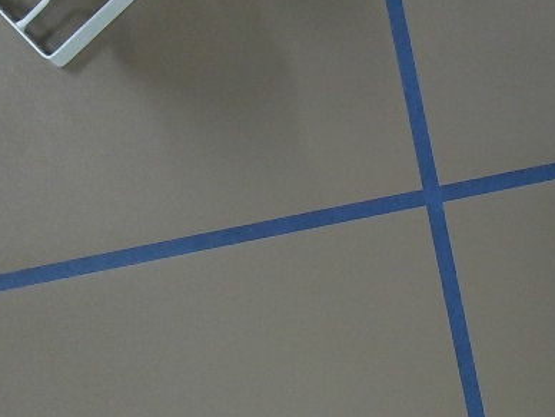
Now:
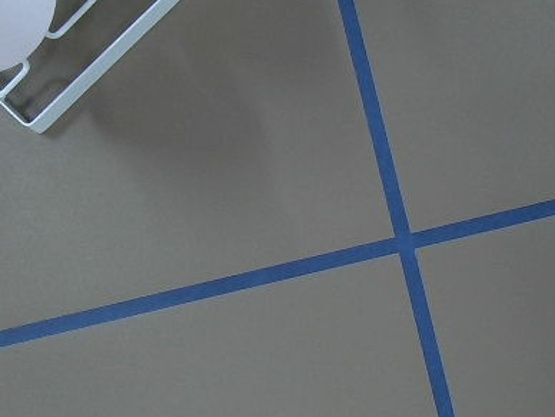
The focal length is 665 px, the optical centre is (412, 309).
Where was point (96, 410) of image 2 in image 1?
[111, 355]
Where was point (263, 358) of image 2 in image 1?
[283, 309]
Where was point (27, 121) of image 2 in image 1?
[48, 53]
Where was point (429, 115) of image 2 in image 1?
[463, 63]
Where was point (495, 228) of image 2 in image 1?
[527, 184]
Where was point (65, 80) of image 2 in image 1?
[86, 13]
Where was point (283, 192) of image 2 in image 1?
[309, 138]
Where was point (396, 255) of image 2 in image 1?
[423, 209]
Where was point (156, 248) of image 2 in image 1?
[176, 191]
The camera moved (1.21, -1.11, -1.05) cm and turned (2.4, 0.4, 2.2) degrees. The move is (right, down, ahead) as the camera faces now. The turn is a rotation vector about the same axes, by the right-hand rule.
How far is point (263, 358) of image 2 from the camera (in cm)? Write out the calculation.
In image 1: (283, 309)
Lens distortion: small
Corrected for the turn = (283, 309) rotated by (-2.4, -0.4, -2.2) degrees = (279, 342)
Parallax in x = 279 - 263 = 16 px
Pixels from centre = 279 - 412 = -133 px
Depth = (focal length * move right - pixels from centre * move ahead) / parallax = (665 * 1.21 - (-133) * (-1.05)) / 16 = (804.65 - 139.65) / 16 = 665 / 16 = 41.6 cm
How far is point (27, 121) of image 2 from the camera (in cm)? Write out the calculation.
In image 1: (48, 53)
Lens distortion: small
Corrected for the turn = (48, 53) rotated by (-2.4, -0.4, -2.2) degrees = (38, 98)
Parallax in y = 98 - 121 = -23 px
Pixels from centre = 98 - 309 = -211 px
Depth = (focal length * move down - pixels from centre * move ahead) / parallax = (665 * (-1.11) - (-211) * (-1.05)) / (-23) = (-738.15 - 221.55) / (-23) = -959.7 / (-23) = 41.7 cm
